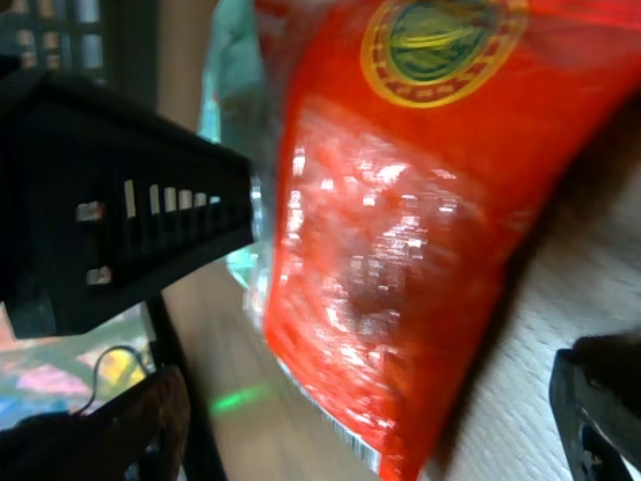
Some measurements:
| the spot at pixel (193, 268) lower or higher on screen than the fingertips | Higher. |
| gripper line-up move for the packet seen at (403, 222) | Right 9 mm, then up 37 mm. |
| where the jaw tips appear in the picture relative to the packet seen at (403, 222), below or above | Below. |
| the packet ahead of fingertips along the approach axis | 8 mm. |
